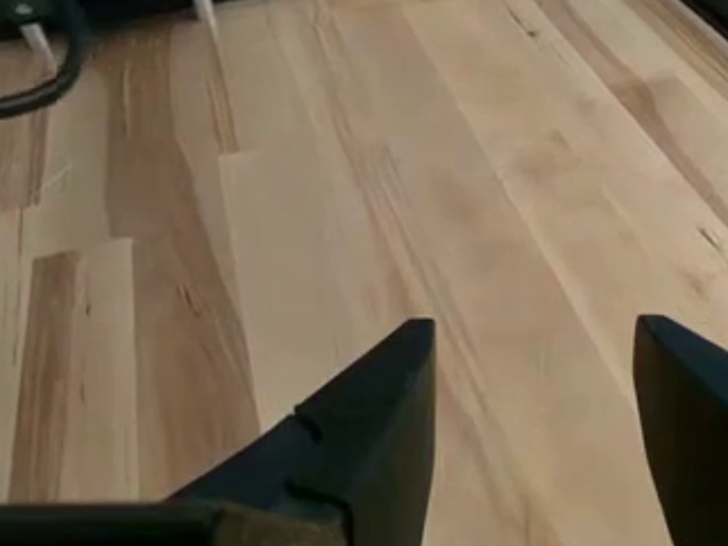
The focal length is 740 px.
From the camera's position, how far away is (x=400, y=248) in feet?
1.127

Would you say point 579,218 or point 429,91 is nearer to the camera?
point 579,218

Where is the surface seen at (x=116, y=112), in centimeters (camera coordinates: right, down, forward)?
(-14.0, -9.4, 44.1)

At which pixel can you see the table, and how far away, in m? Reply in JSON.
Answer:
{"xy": [502, 155], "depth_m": 0.380}

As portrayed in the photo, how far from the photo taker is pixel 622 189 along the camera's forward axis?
35.3 centimetres

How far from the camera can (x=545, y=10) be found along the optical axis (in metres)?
0.476

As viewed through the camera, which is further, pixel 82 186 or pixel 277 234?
pixel 82 186

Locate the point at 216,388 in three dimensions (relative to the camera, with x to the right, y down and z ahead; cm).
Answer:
(-5.6, 4.5, 30.3)

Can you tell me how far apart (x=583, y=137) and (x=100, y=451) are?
0.271 meters

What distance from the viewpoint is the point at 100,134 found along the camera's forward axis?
16.81 inches

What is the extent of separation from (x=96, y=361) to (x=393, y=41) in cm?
26.7

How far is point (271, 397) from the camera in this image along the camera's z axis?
29.7 centimetres

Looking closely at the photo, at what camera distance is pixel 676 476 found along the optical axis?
3.38 inches

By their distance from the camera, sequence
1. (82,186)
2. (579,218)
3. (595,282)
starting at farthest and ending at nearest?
(82,186), (579,218), (595,282)

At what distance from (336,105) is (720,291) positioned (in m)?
0.233

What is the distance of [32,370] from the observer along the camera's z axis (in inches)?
12.59

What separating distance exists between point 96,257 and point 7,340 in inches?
2.04

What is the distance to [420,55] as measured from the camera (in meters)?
0.452
